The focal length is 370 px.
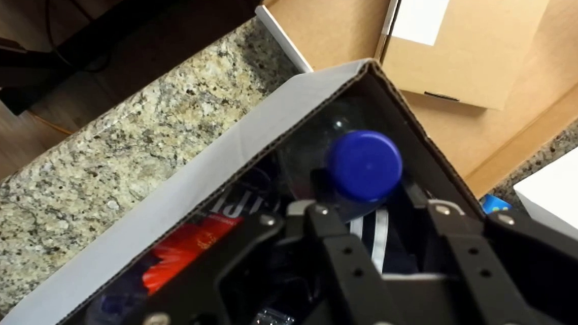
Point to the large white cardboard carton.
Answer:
[171,205]

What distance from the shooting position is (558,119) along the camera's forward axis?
0.449 m

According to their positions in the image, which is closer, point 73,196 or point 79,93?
point 73,196

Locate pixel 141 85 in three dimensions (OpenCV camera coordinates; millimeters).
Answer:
(-471, -246, 1198)

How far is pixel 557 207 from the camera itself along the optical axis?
389 millimetres

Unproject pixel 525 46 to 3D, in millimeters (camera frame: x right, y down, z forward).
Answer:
(262, -128, 406)

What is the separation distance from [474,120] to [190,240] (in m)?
0.397

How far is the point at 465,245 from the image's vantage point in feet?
0.329

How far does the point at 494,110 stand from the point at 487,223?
1.298ft

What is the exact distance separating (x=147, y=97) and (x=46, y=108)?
38.74 inches

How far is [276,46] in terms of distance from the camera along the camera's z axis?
16.01 inches

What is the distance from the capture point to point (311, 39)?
1.336 ft

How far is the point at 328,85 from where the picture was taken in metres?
0.192

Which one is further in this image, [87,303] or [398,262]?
[398,262]

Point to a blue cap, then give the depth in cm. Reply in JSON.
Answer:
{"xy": [366, 165], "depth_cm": 14.9}

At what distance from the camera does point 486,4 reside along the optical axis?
0.384m

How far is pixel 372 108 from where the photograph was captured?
0.188 meters

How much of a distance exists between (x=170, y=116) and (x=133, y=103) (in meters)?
0.039

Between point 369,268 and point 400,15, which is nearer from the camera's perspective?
point 369,268
